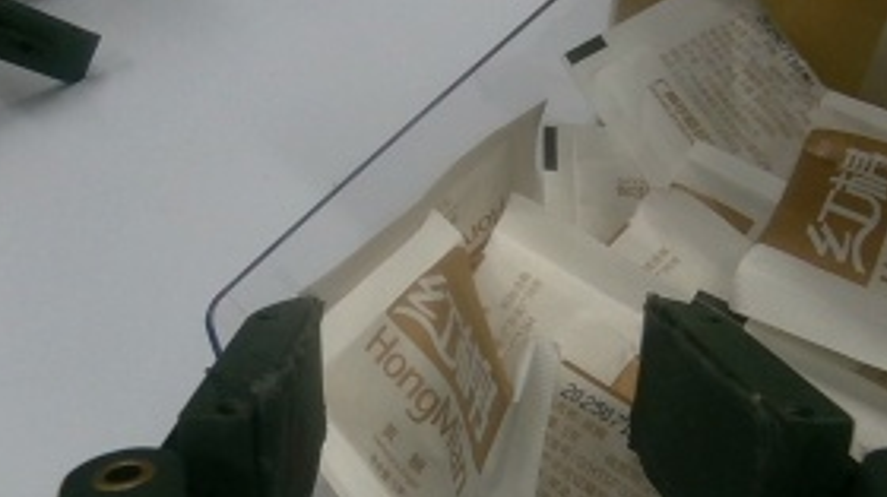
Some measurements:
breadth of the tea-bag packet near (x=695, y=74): 1.8 in
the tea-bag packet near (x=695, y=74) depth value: 6.1 in
